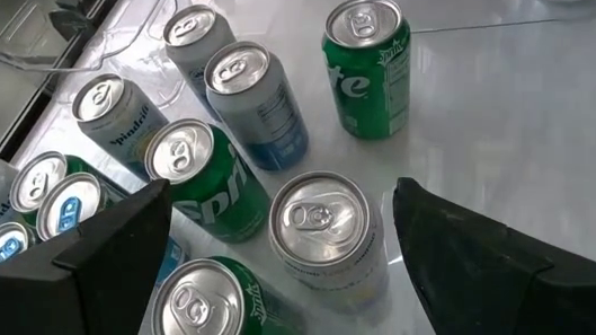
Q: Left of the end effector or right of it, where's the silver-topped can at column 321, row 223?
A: Right
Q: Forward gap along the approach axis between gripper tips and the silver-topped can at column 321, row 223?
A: 7.5 centimetres
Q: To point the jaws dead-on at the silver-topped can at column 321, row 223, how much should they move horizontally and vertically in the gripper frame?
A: 2.9 centimetres right / 5.8 centimetres down
